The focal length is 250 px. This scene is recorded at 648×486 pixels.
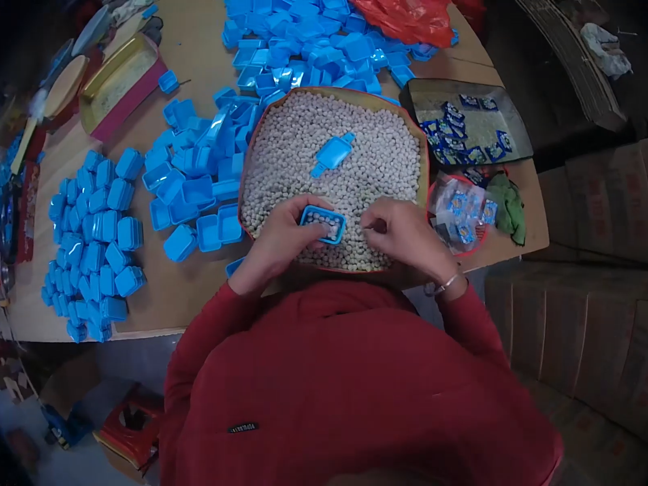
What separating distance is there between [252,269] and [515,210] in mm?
507

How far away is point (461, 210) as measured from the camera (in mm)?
391

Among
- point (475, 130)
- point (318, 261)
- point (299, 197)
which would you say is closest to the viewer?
point (299, 197)

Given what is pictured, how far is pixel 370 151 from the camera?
40.3cm

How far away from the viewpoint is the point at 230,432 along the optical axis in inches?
5.96

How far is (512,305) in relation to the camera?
0.965 metres

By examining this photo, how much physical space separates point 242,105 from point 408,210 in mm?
328

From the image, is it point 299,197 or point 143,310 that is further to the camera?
point 143,310

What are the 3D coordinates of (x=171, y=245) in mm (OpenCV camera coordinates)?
(-254, 2, 359)

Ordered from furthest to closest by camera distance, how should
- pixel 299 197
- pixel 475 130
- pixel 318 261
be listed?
pixel 475 130, pixel 318 261, pixel 299 197

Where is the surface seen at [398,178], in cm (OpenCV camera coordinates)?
(12.5, -11.0, 40.0)

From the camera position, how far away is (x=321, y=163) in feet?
1.305

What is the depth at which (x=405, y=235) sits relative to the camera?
0.292 m

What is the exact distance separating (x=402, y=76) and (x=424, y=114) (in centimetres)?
9.9

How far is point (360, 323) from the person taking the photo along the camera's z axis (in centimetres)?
26.6

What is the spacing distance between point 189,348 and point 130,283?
0.197 m

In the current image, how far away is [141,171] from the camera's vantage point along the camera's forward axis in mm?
400

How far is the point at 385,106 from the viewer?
39.5 cm

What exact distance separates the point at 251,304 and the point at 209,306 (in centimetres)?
5.6

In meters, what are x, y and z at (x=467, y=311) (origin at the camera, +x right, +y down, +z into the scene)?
(0.202, 0.097, 0.300)

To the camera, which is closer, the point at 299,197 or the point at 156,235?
the point at 299,197

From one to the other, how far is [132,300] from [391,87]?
0.690 meters
